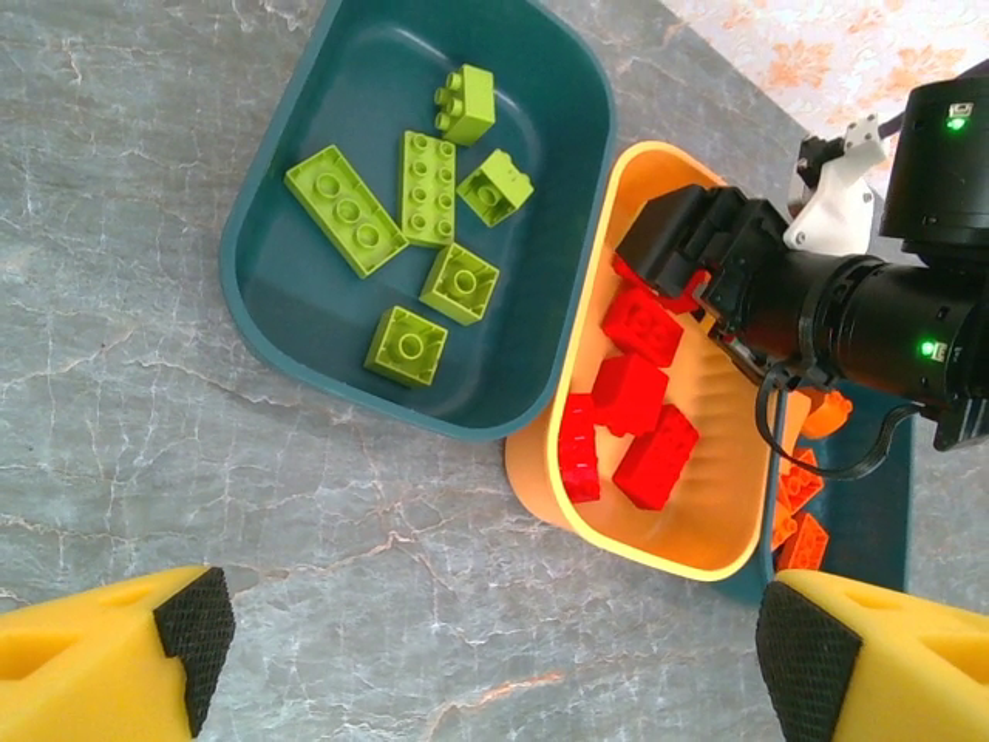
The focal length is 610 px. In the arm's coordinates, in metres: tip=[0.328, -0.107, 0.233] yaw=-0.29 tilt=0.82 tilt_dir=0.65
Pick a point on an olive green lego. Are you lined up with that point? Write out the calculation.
Olive green lego: pixel (328, 186)
Spot straight below the gripper: (242, 522)
Gap right in the image ≈ 0.029 m
Gap up in the image ≈ 0.169 m
Image right, in the arm's axes = (cos(yaw), sin(yaw)) = (cos(-0.29), sin(-0.29)) = (0.958, -0.286)
Image up, in the arm's axes = (-sin(yaw), cos(yaw)) = (0.286, 0.958)
Move = gap right · image right + gap up · image up = 0.029 · (0.958, -0.286) + 0.169 · (0.286, 0.958) = (0.076, 0.154) m
Target = tip + move = (0.328, -0.107) + (0.076, 0.154) = (0.404, 0.047) m
Length of the move = √(0.076² + 0.154²) = 0.172 m
Lined up (within 0.02 m)? 0.172 ≥ 0.02, so no
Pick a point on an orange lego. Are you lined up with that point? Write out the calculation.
Orange lego: pixel (805, 549)
Spot straight below the gripper: (242, 522)
Gap right in the image ≈ 0.394 m
Gap up in the image ≈ -0.035 m
Image right, in the arm's axes = (cos(yaw), sin(yaw)) = (cos(-0.29), sin(-0.29)) = (0.958, -0.286)
Image up, in the arm's axes = (-sin(yaw), cos(yaw)) = (0.286, 0.958)
Move = gap right · image right + gap up · image up = 0.394 · (0.958, -0.286) + (-0.035) · (0.286, 0.958) = (0.367, -0.146) m
Target = tip + move = (0.328, -0.107) + (0.367, -0.146) = (0.695, -0.253) m
Length of the move = √(0.367² + (-0.146)²) = 0.395 m
Lined up (within 0.02 m)? 0.395 ≥ 0.02, so no
